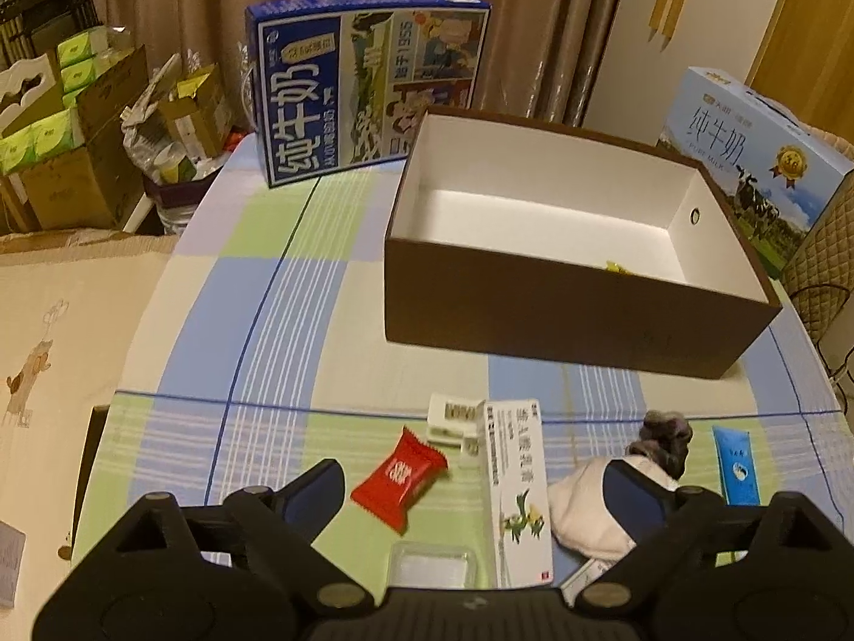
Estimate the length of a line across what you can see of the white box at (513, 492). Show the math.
Actual size ≈ 3.8 cm
Edges: (488, 495), (546, 490)
Apparent size = √((546 - 488)² + (495 - 490)²) = 58 px
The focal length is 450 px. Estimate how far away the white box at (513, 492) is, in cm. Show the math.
Depth = focal length × actual size / apparent size = 450 × 3.8 / 58 = 29.5 cm
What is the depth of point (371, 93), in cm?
45.9
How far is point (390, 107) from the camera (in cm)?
49.1
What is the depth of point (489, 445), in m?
0.29
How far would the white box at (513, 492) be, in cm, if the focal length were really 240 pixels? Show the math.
Depth = focal length × actual size / apparent size = 240 × 3.8 / 58 = 15.7 cm
